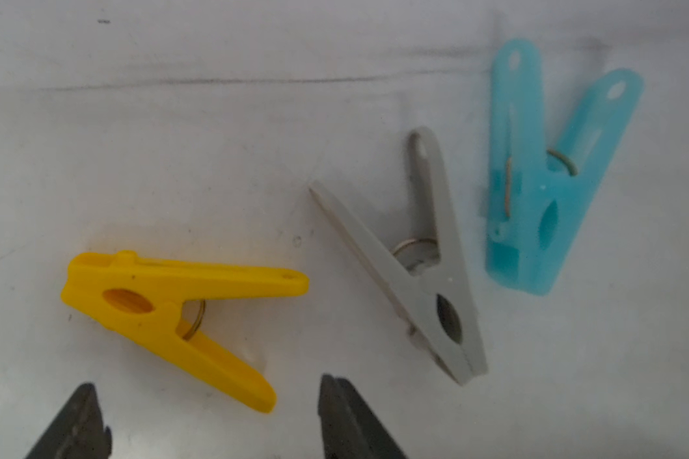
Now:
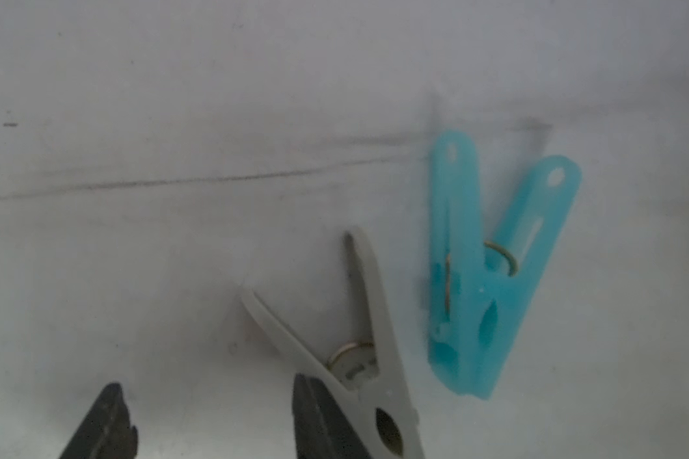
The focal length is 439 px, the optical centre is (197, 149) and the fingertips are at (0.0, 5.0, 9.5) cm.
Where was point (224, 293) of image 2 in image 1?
[291, 188]
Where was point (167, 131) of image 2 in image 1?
[244, 35]
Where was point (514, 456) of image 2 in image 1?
[570, 368]
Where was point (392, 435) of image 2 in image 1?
[452, 319]
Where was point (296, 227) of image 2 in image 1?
[361, 130]
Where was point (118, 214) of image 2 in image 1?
[196, 109]
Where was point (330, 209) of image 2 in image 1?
[394, 114]
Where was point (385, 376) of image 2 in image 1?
[446, 263]
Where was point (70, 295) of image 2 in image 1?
[149, 180]
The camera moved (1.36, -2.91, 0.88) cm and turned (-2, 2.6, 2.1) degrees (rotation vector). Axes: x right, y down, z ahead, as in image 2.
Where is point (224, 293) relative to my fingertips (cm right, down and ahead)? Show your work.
Same point in image 1: (291, 188)
Lens distortion: small
Without the rotation = (291, 188) rotated by (2, -2.6, -2.1) degrees = (271, 169)
Parallax in y = 169 − 293 = -124 px
Pixels from centre = 169 − 149 = 20 px
Depth = (focal length × move down − pixels from centre × move ahead) ÷ parallax = (439 × (-2.91) − 20 × 0.88) ÷ (-124) = (-1277.49 − 17.6) ÷ (-124) = -1295.09 ÷ (-124) = 10.4 cm
Right of the camera ≈ 0.6 cm
Down from the camera ≈ 3.2 cm
From the fingertips = (right, down, depth) − fingertips = (0.6, 3.2, 10.4) − (0.0, 5.0, 9.5) = (0.6, -1.8, 0.9) cm
Between the fingers? no
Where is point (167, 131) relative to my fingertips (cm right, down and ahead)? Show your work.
Same point in image 1: (244, 35)
Lens distortion: small
Without the rotation = (244, 35) rotated by (2, -2.6, -2.1) degrees = (220, 18)
Parallax in y = 18 − 131 = -113 px
Pixels from centre = 18 − 149 = -131 px
Depth = (focal length × move down − pixels from centre × move ahead) ÷ parallax = (439 × (-2.91) − (-131) × 0.88) ÷ (-113) = (-1277.49 − (-115.28)) ÷ (-113) = -1162.21 ÷ (-113) = 10.3 cm
Right of the camera = (x − centre x) × depth ÷ focal length = (167 − 197) × 10.3 ÷ 439 = -0.7 cm
Down from the camera = (y − centre y) × depth ÷ focal length = (131 − 149) × 10.3 ÷ 439 = -0.4 cm
From the fingertips = (right, down, depth) − fingertips = (-0.7, -0.4, 10.3) − (0.0, 5.0, 9.5) = (-0.7, -5.4, 0.8) cm
Between the fingers? no
